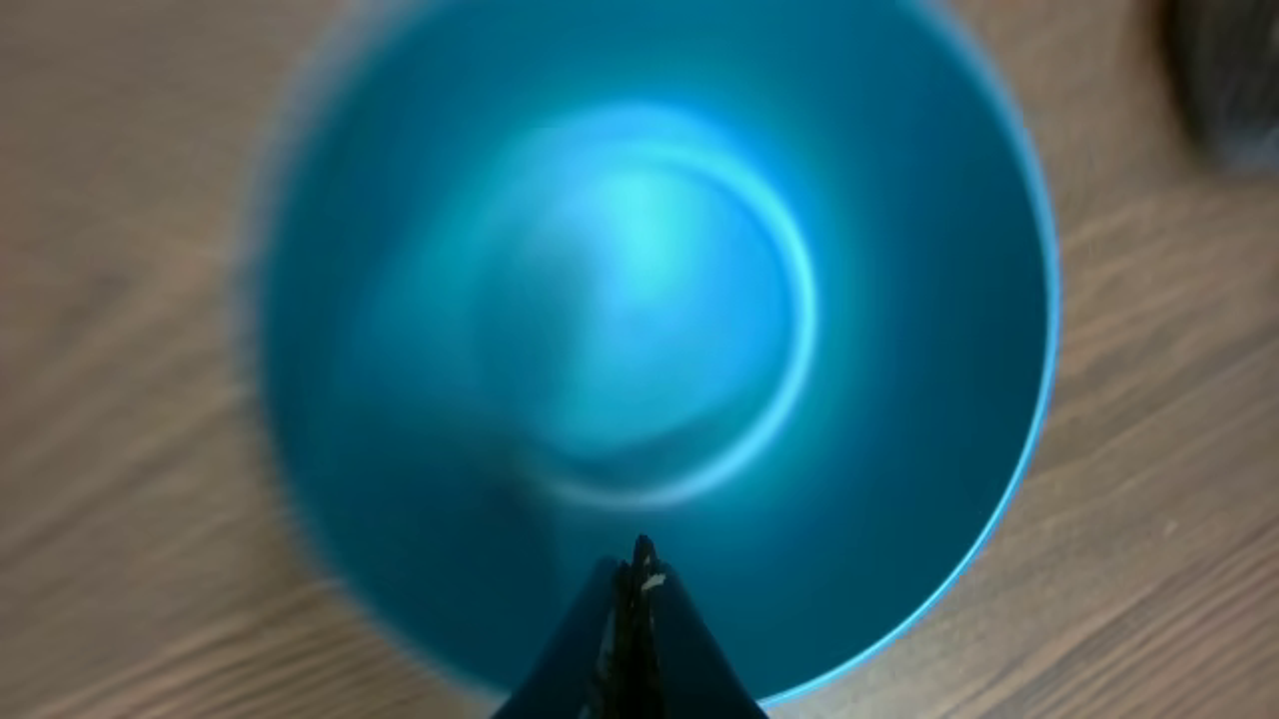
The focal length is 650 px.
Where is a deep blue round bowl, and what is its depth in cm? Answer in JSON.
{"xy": [660, 308], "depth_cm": 19.7}
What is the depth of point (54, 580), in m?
0.21
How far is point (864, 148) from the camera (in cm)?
16.0
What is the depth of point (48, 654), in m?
0.21
